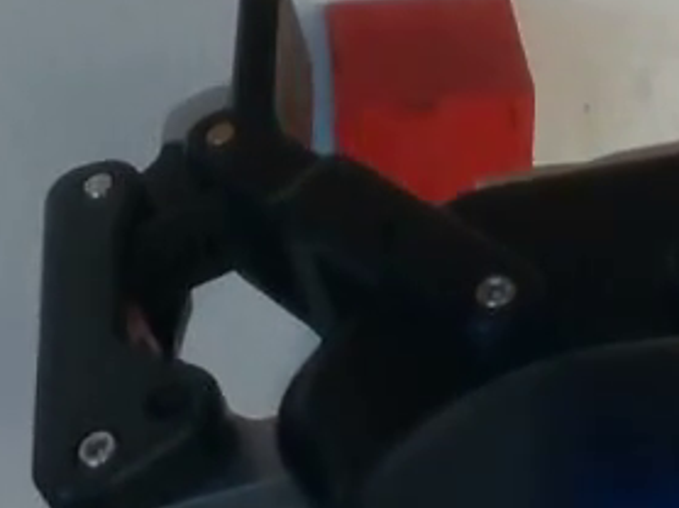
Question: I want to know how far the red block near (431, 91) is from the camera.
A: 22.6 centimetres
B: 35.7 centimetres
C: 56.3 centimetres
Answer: B: 35.7 centimetres

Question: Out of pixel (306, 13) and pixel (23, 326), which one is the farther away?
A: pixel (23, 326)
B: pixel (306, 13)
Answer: A: pixel (23, 326)

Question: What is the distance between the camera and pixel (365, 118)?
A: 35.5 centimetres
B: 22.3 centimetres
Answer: A: 35.5 centimetres

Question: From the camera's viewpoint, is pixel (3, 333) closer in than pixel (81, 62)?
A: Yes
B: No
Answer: B: No

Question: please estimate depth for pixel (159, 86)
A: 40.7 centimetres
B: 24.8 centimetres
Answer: A: 40.7 centimetres

